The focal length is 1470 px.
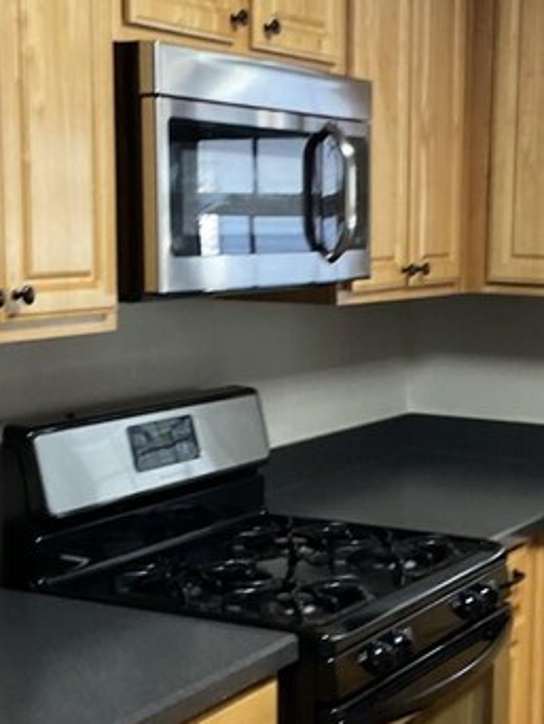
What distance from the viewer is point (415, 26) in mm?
3166

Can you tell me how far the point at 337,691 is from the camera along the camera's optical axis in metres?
2.22

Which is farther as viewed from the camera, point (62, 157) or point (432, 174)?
point (432, 174)

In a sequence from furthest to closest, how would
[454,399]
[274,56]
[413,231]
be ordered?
[454,399]
[413,231]
[274,56]

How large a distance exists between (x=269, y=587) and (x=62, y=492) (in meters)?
0.39

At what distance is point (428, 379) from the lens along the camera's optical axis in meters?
3.94

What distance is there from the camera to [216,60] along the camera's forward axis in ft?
7.90

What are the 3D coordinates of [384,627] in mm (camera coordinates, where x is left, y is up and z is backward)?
(-180, -425, -2336)

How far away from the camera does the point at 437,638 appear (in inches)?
98.5

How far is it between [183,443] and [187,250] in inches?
23.6

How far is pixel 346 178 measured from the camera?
2756mm

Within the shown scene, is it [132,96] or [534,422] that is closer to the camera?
[132,96]

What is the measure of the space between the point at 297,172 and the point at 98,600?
83cm

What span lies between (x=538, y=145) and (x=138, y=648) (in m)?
1.72

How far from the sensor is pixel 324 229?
8.93 ft

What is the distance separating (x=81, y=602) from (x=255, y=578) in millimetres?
311

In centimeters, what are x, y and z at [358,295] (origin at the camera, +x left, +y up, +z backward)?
(-18, 13, -300)

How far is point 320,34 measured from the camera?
280cm

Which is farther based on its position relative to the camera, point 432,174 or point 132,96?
point 432,174

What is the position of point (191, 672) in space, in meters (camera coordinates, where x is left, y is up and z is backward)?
(0.11, -0.43, -2.04)

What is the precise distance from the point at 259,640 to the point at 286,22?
45.0 inches

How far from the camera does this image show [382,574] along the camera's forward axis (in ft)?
8.45

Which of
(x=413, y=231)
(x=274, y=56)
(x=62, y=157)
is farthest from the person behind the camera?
(x=413, y=231)
